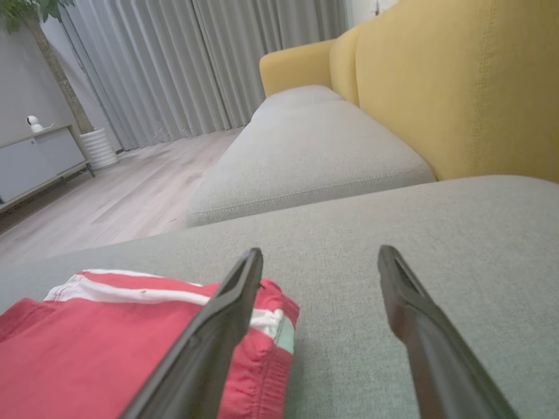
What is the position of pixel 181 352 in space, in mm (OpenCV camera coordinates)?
(-23, 34, 68)

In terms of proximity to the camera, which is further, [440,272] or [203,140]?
[203,140]

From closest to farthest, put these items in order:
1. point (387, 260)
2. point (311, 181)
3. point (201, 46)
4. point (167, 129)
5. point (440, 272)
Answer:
point (387, 260) → point (440, 272) → point (311, 181) → point (201, 46) → point (167, 129)

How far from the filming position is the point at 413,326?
72 millimetres

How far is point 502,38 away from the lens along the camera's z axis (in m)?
0.401

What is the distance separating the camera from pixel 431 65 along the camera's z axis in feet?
1.861

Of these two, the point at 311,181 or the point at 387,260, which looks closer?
the point at 387,260

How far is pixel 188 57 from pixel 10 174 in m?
2.142

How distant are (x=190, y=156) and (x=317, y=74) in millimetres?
1352

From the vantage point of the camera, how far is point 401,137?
79.6 cm

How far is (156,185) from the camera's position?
2153 mm

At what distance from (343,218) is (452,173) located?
33.3 cm

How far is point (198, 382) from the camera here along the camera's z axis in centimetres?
6.3

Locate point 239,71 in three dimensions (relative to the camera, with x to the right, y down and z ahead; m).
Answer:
(-0.449, -1.576, 3.481)

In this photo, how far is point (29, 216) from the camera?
7.462ft

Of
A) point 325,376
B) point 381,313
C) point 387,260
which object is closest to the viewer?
point 387,260

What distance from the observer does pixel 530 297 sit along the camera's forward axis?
0.610 ft

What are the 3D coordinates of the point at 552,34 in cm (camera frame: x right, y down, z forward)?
(40.0, -26.2, 37.8)

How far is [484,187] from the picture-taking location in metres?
0.362

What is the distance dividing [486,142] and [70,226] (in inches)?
82.58

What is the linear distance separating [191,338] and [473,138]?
0.572m

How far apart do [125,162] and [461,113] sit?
11.165ft

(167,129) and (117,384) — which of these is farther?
(167,129)
